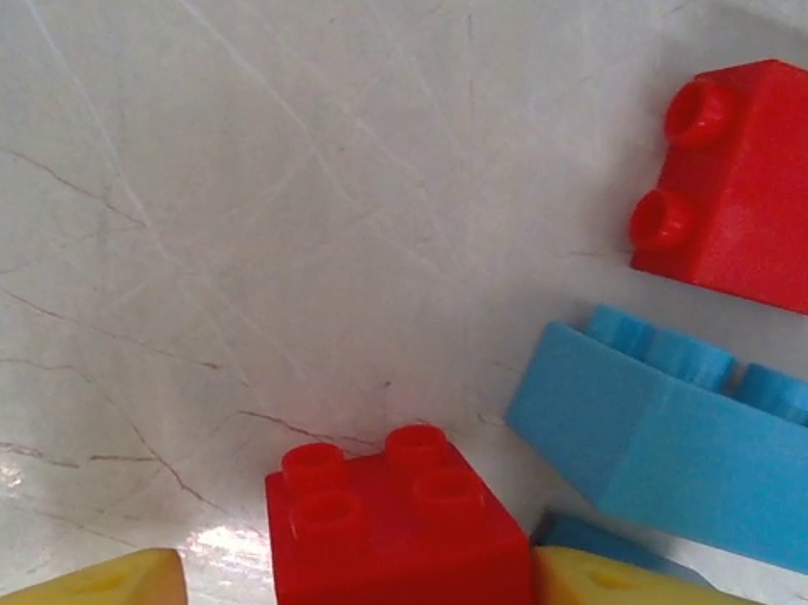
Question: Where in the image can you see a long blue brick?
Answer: (707, 438)

